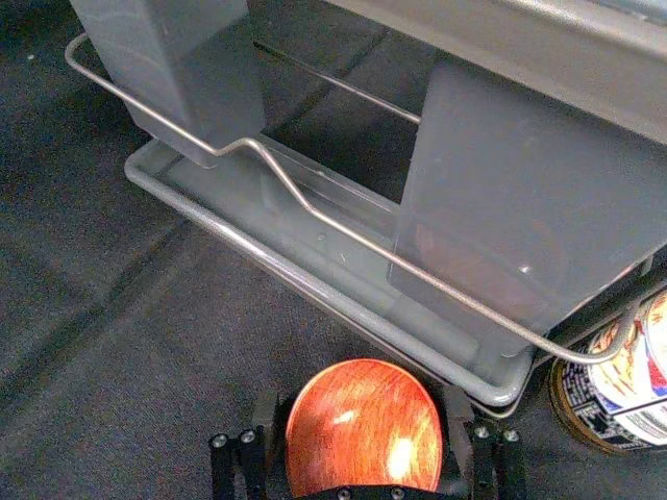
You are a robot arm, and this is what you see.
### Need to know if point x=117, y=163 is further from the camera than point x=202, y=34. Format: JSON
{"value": true}

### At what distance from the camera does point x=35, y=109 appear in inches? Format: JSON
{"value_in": 10.8}

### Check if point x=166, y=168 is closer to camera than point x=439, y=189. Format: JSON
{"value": false}

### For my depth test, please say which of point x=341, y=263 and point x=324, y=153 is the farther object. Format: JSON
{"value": "point x=324, y=153"}

